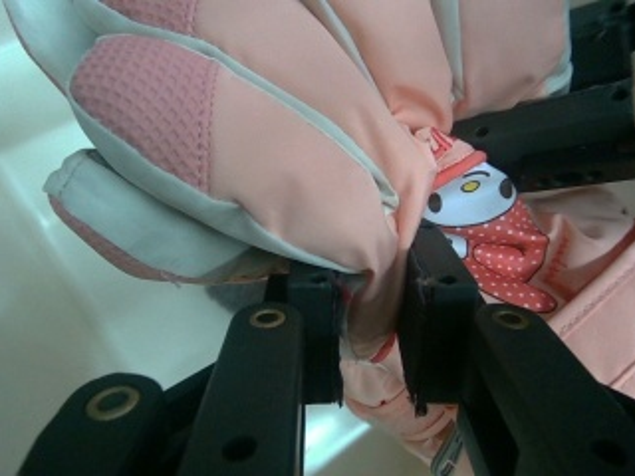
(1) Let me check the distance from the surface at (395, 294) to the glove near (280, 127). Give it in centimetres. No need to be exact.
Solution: 4 centimeters
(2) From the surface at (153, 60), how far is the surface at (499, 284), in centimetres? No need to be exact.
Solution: 8 centimeters
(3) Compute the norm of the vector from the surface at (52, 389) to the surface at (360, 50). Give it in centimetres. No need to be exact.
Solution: 18 centimeters
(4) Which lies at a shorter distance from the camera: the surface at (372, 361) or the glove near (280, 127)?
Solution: The glove near (280, 127)
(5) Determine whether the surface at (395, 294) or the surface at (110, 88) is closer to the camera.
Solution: The surface at (110, 88)
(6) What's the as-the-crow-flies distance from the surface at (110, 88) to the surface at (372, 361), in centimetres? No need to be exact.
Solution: 7 centimeters
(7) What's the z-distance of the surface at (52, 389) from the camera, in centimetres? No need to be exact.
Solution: 18 centimeters
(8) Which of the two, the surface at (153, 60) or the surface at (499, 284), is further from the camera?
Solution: The surface at (499, 284)
